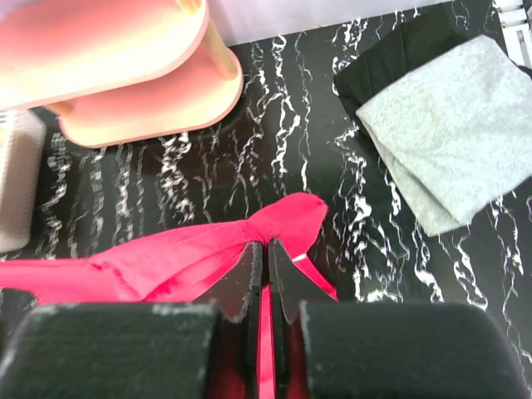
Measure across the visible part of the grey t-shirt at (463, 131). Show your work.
Real size ≈ 21.8 cm
Edge pixels: (425, 65), (499, 195)
Apparent size = √((499 − 425)² + (195 − 65)²) = 150 px
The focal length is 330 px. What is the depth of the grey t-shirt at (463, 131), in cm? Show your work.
Depth = focal length × real size / apparent size = 330 × 21.8 / 150 = 48.0 cm
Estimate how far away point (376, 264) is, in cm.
50.5
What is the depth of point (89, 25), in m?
0.482
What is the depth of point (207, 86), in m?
0.606
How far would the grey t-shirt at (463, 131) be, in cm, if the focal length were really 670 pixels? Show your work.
Depth = focal length × real size / apparent size = 670 × 21.8 / 150 = 97.4 cm
